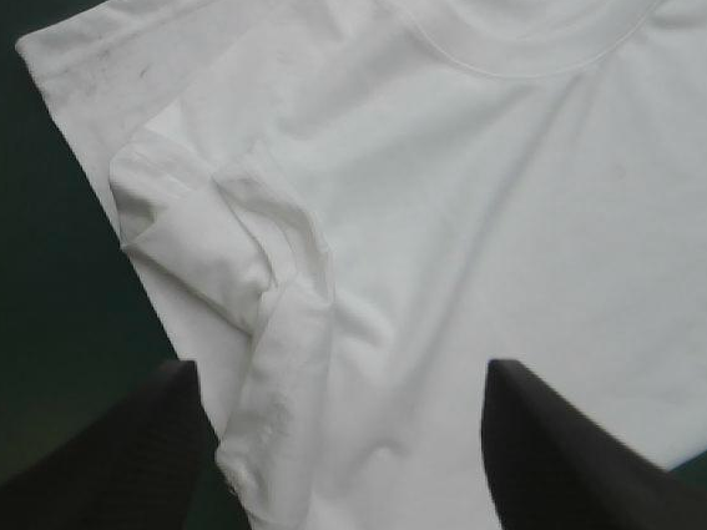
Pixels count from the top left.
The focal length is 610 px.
Query: From the camera, how far is point 14,443?
Result: 11.6 inches
Query: Tell me how far into the scene point 15,114 sits, measured from the camera.
Result: 11.8 inches
Query: Compute the depth of point 167,84 in camera coordinates.
Result: 12.0 inches
Query: How far from the camera would you say point 233,38 is?
Result: 12.2 inches
Query: How far away from the viewer does point 388,432 sit?
Result: 12.1 inches
